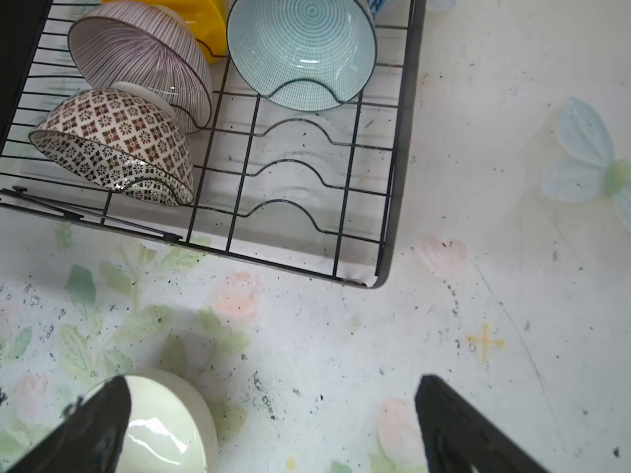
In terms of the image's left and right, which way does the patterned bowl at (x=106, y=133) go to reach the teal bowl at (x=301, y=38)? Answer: right
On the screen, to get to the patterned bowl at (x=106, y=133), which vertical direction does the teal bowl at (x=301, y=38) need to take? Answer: down
